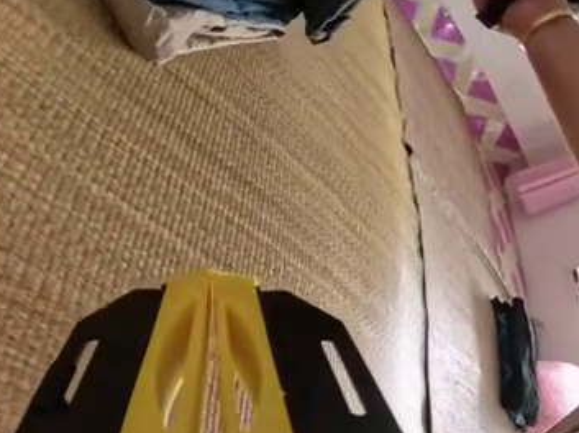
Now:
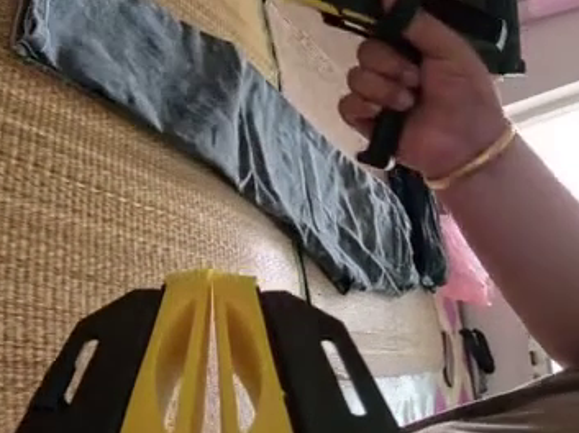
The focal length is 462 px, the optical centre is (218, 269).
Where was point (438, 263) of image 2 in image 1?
[532, 403]
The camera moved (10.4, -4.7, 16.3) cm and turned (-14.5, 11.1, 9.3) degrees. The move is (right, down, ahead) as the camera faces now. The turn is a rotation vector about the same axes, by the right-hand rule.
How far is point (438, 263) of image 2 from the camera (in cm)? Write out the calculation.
In image 1: (532, 403)
Lens distortion: too large to triangulate
Estimated depth ≈ 132.2 cm
